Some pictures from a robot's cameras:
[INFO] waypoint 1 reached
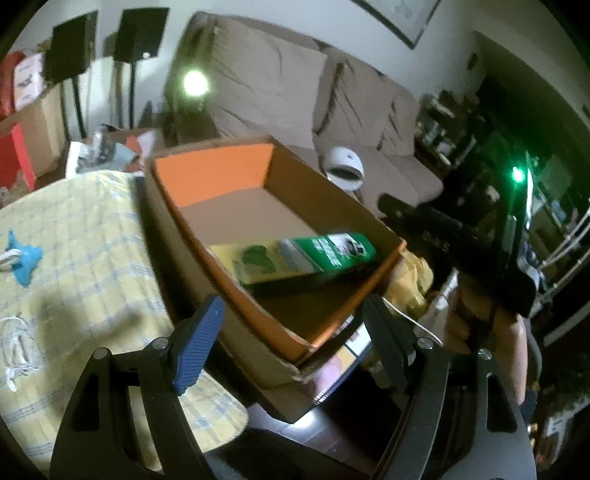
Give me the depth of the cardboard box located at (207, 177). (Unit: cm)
35.1 centimeters
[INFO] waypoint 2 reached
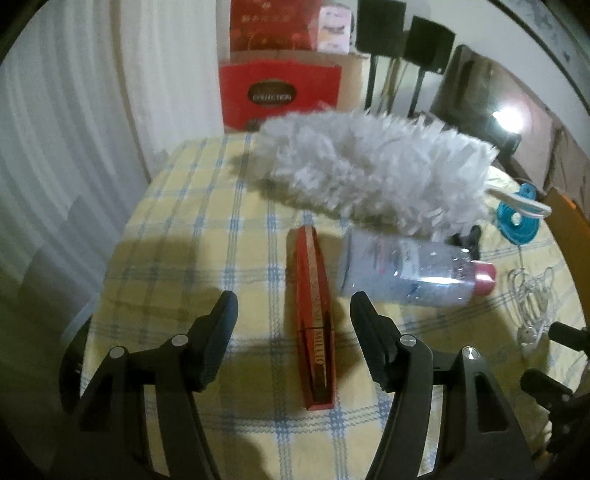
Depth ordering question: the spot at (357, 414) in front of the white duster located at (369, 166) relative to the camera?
Yes
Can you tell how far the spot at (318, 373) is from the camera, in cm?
9.9 centimeters
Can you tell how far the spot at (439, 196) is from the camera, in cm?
13.3 centimeters
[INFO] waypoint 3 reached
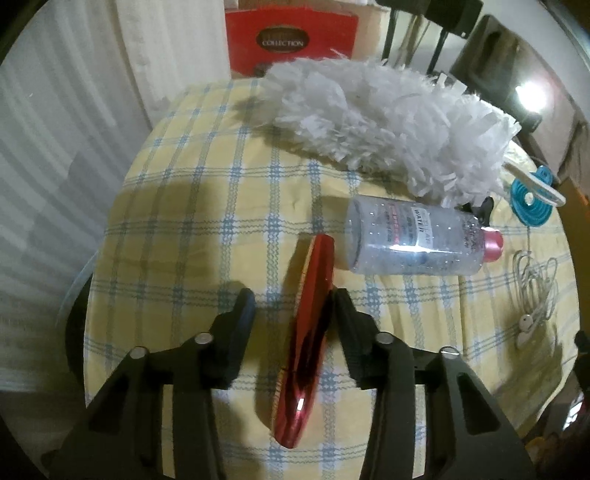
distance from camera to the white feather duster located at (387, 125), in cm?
12.0 centimeters
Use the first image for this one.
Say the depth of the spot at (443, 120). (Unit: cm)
197.3 centimeters
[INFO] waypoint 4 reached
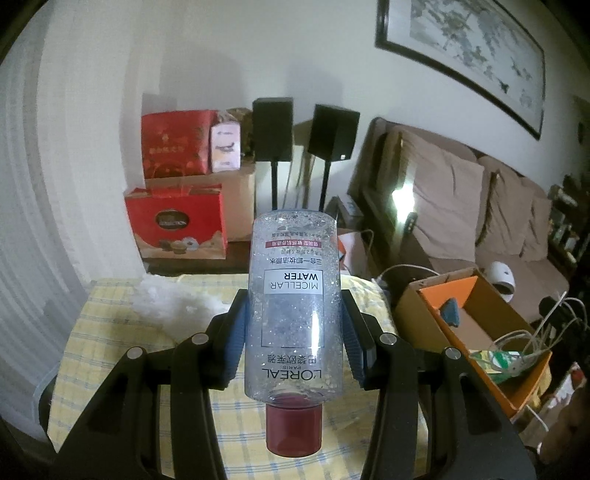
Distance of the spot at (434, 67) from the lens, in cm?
77.1 centimeters
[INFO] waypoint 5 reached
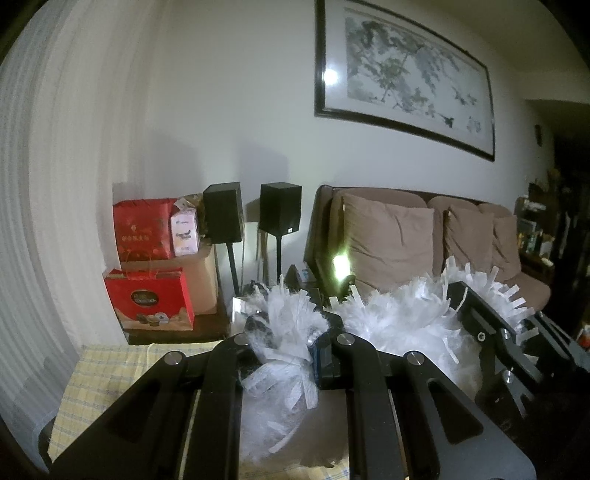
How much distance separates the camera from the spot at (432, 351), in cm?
8.7 centimeters
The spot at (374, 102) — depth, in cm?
109.2 centimeters
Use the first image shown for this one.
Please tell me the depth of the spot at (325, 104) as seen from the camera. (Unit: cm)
104.8 centimeters
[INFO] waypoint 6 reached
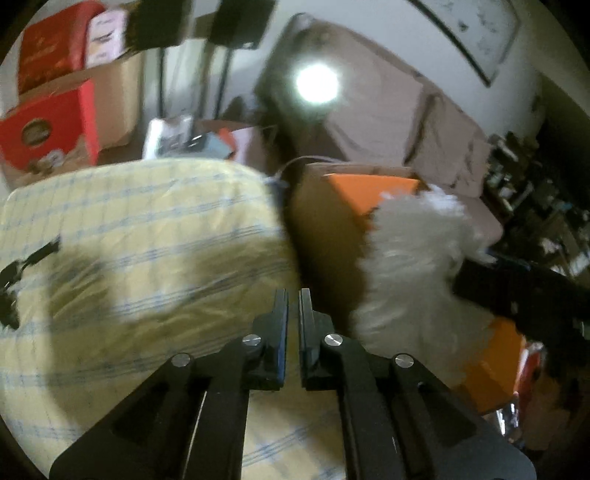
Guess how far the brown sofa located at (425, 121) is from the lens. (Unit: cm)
92.5 centimeters
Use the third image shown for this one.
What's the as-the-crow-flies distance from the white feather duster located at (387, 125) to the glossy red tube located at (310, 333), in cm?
12.7 centimeters
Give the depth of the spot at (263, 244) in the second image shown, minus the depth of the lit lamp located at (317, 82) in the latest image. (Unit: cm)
-31.7 centimeters
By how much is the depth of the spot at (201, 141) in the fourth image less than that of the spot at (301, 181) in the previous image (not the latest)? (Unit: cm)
56.8 centimeters
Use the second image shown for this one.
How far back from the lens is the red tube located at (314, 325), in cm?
11.3 centimeters
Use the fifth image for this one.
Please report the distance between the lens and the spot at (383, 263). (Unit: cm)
96.5 centimeters
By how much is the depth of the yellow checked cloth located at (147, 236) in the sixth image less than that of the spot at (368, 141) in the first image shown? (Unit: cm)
112.3 centimeters
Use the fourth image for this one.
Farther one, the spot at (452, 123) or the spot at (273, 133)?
The spot at (452, 123)
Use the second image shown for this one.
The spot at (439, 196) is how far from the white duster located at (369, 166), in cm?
5.4 centimeters
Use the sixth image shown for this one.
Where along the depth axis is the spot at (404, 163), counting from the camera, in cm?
104.9 centimeters
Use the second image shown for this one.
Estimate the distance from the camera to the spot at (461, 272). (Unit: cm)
11.7 centimeters
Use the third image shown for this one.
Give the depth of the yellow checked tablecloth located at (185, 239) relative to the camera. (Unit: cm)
13.7 centimeters
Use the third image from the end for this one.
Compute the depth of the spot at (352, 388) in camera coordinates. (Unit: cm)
26.8 centimeters
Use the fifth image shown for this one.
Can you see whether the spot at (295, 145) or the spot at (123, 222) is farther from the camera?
The spot at (295, 145)
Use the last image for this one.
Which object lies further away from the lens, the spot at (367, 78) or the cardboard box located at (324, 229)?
The spot at (367, 78)
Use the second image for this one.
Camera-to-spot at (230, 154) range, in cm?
23.9 centimeters
